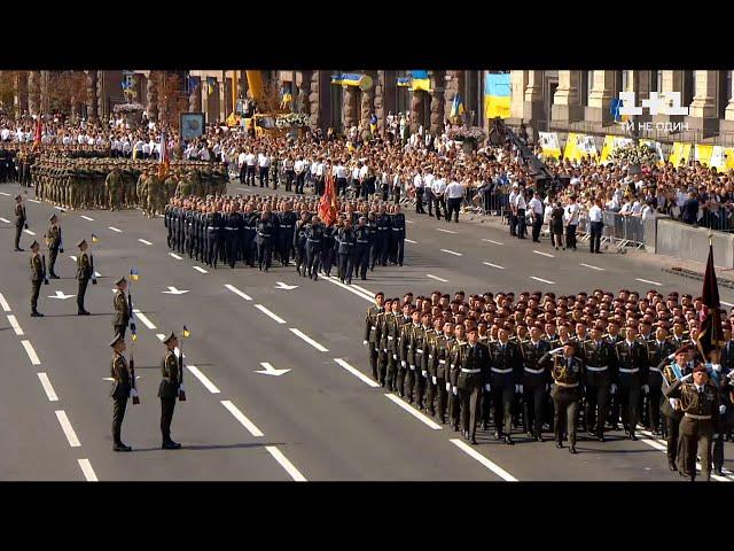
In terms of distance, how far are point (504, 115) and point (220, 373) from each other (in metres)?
49.1

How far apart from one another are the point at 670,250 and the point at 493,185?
10164 millimetres

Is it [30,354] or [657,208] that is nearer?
[30,354]

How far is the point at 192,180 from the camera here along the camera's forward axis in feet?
178

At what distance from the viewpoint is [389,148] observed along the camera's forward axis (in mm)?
64500

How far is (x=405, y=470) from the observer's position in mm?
21516

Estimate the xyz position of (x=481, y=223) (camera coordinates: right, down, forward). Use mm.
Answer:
(3270, -1496, 52625)

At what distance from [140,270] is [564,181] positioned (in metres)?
14.4

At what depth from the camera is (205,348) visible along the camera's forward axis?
3108 cm

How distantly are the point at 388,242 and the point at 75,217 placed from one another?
634 inches

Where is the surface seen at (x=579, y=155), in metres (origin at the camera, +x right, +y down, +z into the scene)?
(6.83, -3.85, 58.97)

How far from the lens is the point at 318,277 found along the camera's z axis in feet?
132

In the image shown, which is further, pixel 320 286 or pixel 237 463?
pixel 320 286

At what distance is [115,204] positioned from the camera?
57469 millimetres

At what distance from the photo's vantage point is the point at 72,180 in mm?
57750

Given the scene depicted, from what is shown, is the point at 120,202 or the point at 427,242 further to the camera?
the point at 120,202

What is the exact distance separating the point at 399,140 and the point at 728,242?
37489 mm

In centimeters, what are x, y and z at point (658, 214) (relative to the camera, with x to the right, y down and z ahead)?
(708, -149, 4456)

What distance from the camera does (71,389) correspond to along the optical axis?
27266mm

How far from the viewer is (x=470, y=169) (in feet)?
177

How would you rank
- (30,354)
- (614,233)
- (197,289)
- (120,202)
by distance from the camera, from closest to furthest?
(30,354)
(197,289)
(614,233)
(120,202)

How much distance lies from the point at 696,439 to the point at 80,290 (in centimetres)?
1695

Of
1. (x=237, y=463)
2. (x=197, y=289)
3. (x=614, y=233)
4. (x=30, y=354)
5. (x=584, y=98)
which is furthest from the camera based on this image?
(x=584, y=98)
